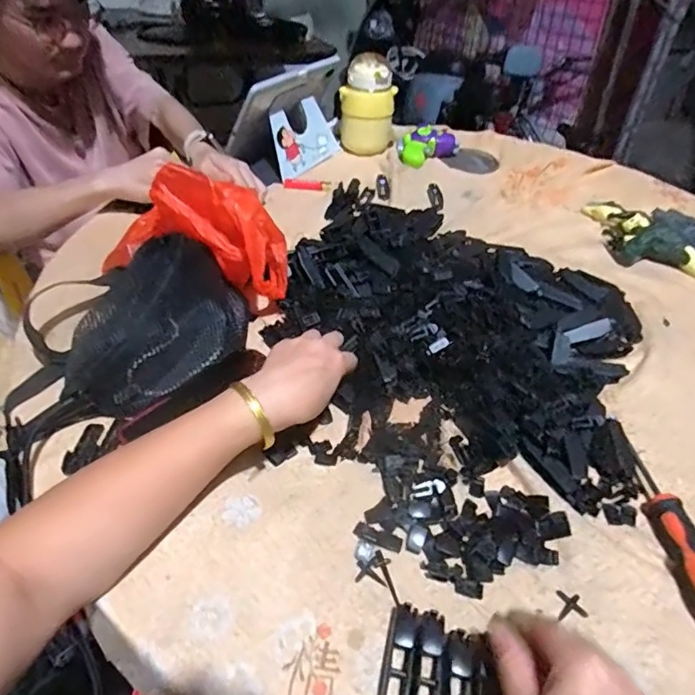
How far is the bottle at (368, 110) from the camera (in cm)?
94.4
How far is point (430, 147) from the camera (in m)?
0.936
